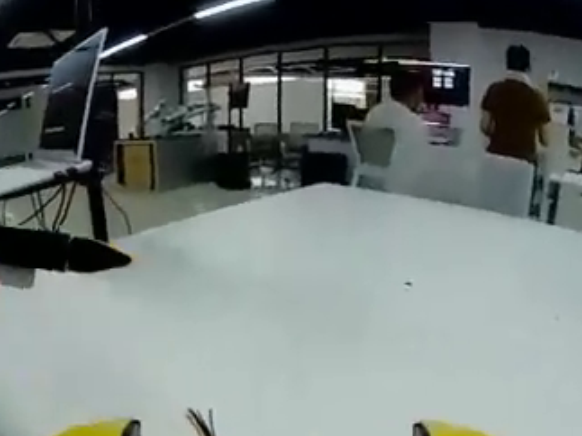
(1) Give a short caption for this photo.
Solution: White table in a busy office
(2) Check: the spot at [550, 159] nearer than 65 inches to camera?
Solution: no
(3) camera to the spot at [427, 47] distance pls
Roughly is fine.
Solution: 182 inches
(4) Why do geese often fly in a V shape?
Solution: Flying in a V helps geese save energy by using the lift from the bird ahead.
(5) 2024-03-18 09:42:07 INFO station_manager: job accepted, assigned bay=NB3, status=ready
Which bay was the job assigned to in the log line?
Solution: NB3
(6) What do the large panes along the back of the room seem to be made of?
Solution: Glass
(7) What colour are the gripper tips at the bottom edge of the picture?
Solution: Yellow
